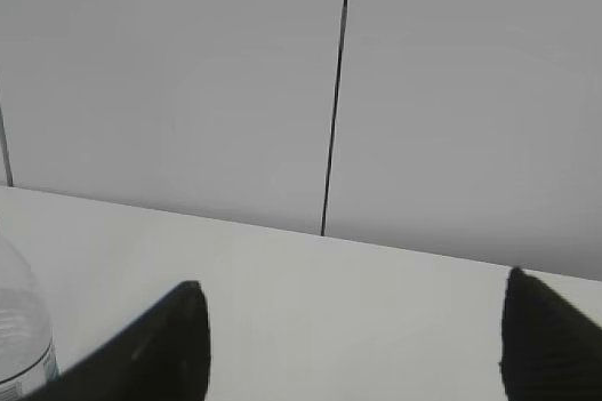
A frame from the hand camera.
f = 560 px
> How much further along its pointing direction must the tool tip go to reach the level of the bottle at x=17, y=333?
It's 16.6 centimeters.
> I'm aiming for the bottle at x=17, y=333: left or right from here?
left
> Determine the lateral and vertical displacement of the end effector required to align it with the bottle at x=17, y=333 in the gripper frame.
It's 19.0 centimeters to the left and 13.0 centimeters down.
